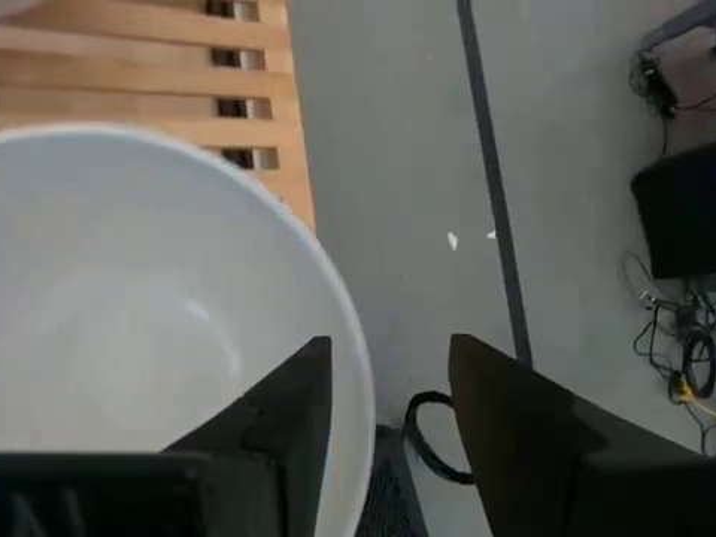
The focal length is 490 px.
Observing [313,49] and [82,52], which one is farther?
[313,49]

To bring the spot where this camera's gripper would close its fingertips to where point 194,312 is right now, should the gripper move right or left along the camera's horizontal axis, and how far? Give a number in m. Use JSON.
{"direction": "left", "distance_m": 0.065}

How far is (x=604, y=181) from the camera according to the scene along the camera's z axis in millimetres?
1981

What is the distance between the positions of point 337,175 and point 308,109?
20.4cm

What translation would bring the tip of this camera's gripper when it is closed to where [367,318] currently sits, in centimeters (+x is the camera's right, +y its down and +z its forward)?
(1.9, 12.4, 127.8)

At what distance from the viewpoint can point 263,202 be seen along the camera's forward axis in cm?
14.3

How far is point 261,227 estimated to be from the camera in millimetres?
148

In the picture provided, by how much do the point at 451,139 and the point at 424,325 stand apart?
634 mm

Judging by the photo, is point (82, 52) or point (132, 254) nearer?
point (132, 254)

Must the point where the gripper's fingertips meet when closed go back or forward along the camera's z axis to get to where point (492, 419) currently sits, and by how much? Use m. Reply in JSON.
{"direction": "back", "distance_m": 0.027}

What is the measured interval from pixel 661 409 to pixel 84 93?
2.322 meters

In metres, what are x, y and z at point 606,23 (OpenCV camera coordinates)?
(1.078, -1.068, 2.122)

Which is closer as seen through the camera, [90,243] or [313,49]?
[90,243]

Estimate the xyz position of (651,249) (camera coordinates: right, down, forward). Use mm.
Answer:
(1232, -78, 2059)

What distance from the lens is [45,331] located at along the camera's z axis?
15.7 centimetres

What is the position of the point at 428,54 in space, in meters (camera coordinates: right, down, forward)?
(0.236, -0.719, 1.627)

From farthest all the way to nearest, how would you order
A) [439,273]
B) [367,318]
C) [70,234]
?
1. [439,273]
2. [367,318]
3. [70,234]

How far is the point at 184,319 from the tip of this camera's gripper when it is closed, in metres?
0.091

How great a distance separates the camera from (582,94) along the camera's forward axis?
6.505 feet

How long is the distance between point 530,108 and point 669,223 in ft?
2.468

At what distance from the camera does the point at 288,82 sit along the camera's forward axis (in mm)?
257

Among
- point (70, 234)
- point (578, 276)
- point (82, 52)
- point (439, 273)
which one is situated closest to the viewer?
point (70, 234)

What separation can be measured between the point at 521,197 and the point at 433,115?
44.3 centimetres

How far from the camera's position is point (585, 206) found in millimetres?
1905

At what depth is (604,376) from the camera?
1.847m

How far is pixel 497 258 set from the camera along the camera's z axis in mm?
1656

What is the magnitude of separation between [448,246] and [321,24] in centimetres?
78.2
